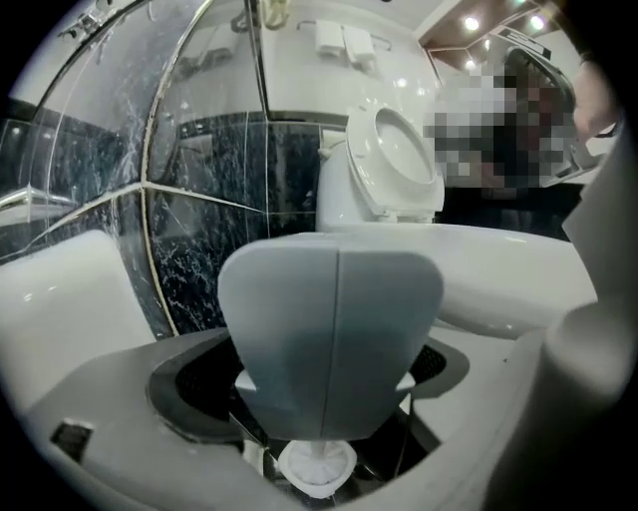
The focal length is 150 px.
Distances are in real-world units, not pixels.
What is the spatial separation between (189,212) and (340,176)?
0.428 m

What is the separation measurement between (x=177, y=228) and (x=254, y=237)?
0.268 m

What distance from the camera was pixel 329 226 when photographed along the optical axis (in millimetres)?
458

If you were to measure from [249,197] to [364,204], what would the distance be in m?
0.296

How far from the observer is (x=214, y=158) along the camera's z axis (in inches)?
5.31

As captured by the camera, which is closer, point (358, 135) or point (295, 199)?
point (358, 135)

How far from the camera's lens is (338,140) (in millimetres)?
438

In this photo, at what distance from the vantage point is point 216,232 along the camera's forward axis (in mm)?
154

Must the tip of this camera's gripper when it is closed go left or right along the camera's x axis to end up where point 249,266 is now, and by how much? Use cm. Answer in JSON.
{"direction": "left", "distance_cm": 3.4}

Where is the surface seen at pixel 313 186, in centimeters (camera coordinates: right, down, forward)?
(-1.7, -29.1, 60.9)

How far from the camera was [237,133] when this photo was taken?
19.5cm

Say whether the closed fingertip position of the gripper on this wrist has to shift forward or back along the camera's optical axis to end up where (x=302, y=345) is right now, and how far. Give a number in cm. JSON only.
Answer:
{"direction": "back", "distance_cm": 4.6}

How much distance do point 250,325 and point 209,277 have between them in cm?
10.7

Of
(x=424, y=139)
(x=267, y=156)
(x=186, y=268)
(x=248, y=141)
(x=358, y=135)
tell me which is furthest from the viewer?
(x=267, y=156)

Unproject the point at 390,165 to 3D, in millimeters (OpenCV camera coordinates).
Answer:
(184, -226, 327)

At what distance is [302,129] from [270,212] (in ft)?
1.285

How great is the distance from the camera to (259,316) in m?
0.060

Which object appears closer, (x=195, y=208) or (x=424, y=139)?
(x=195, y=208)

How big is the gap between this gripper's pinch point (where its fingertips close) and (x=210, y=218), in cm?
15.6

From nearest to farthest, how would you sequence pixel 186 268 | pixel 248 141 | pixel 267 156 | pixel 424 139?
pixel 186 268 → pixel 248 141 → pixel 424 139 → pixel 267 156

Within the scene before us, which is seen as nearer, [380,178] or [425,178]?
[380,178]

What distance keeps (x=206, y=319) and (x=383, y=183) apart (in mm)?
434

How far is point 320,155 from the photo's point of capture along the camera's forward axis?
48.8 cm

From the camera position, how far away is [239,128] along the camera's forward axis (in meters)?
0.201

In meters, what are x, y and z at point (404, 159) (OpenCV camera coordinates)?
(0.290, -0.319, 0.415)

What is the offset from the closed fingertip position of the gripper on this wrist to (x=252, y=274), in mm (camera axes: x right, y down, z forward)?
(-33, -45, -54)

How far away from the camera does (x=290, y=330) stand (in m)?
0.062
